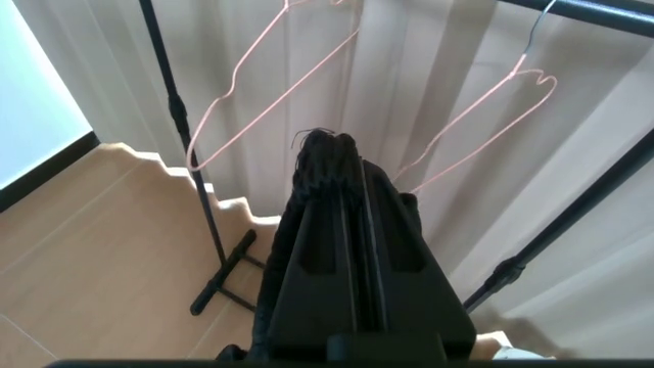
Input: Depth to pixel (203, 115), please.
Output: The camera is 116.5 centimeters from pixel (203, 115).
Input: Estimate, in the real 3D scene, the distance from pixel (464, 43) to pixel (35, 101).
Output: Just about 167.7 centimeters.
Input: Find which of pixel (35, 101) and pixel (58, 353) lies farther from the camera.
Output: The more distant is pixel (35, 101).
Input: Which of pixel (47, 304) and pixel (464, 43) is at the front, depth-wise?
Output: Looks like pixel (464, 43).
